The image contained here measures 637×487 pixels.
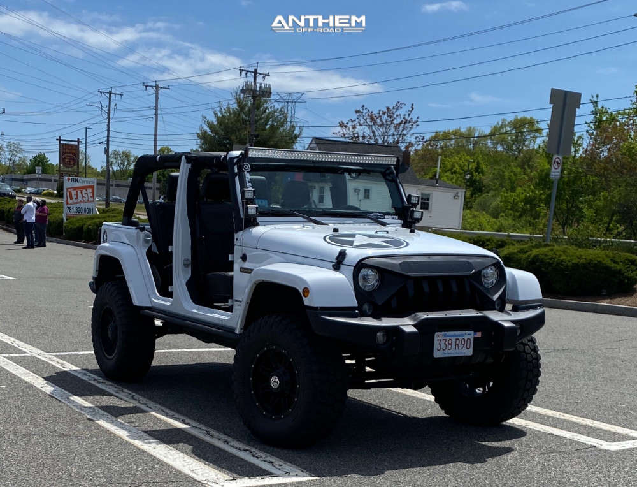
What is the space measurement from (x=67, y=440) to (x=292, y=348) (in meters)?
1.65

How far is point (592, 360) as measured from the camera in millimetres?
9500

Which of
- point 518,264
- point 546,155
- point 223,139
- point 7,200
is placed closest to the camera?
point 518,264

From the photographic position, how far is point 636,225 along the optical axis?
106ft

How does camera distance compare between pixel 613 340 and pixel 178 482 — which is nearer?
pixel 178 482

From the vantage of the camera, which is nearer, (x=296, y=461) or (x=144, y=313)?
(x=296, y=461)

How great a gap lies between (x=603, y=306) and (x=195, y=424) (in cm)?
1162

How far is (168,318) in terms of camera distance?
21.9 feet

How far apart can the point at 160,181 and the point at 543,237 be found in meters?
14.9

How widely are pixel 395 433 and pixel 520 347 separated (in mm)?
1110

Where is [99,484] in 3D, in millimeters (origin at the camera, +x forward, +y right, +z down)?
(4441, -1215, 1338)

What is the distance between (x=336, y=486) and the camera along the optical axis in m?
4.53

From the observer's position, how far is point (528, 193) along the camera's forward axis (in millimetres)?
57312

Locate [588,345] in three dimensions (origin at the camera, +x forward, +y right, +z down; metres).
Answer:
(10.72, 3.62, 1.37)

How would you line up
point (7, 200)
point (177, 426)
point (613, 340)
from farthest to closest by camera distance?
1. point (7, 200)
2. point (613, 340)
3. point (177, 426)

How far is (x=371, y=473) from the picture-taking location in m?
4.81

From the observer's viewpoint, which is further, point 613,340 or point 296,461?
point 613,340

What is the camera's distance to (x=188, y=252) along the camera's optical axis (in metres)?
6.80

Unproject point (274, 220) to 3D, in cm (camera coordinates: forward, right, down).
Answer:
(622, -34, -18)

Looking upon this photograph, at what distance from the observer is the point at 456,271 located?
539 centimetres

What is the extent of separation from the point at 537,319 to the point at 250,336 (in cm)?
203

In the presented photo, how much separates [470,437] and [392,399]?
1.36 m

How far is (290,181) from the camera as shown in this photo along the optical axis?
6.50 meters
